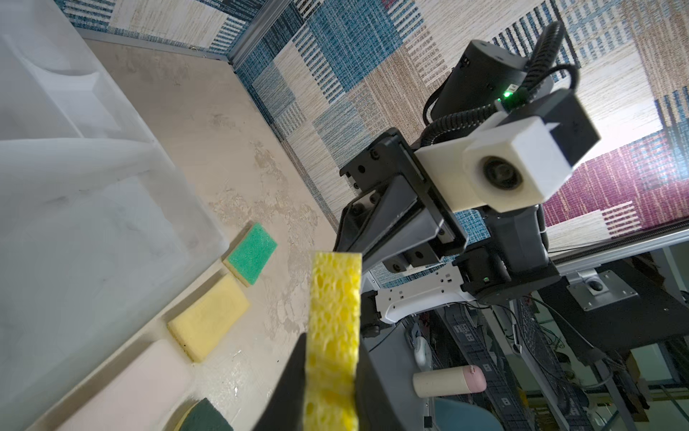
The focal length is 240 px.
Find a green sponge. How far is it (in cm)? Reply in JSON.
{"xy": [247, 259], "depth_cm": 48.2}
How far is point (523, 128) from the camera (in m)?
0.107
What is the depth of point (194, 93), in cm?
56.3
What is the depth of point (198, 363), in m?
0.354
